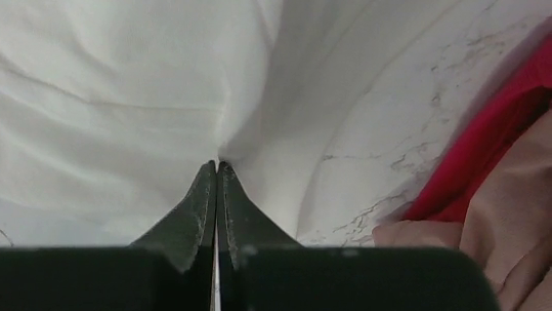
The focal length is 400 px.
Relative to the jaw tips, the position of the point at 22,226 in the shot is lower.
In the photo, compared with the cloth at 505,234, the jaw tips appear higher.
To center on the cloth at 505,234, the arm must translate right.
